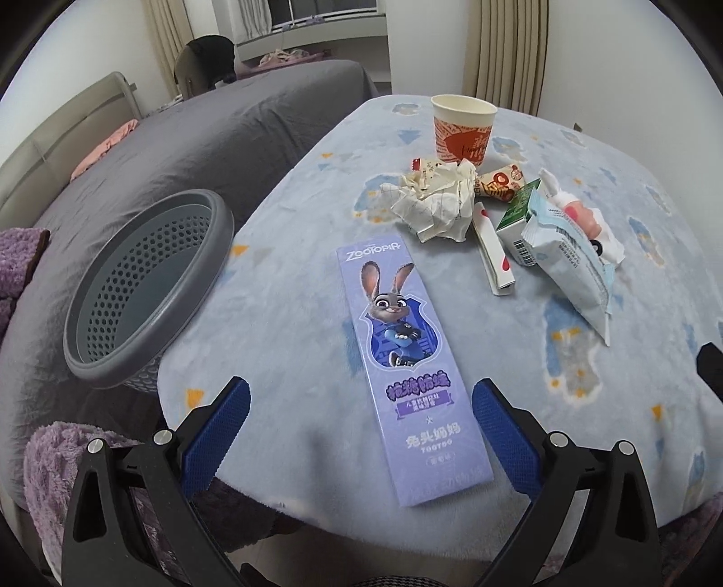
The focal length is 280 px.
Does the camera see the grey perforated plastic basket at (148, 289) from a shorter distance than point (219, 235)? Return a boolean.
False
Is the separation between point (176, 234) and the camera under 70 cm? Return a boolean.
True
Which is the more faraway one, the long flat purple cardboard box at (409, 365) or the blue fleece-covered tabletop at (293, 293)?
The blue fleece-covered tabletop is the farther one.
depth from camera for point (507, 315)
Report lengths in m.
About 0.171 m from the camera.
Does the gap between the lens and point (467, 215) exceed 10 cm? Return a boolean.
True
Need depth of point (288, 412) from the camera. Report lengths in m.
Its depth is about 0.149 m.
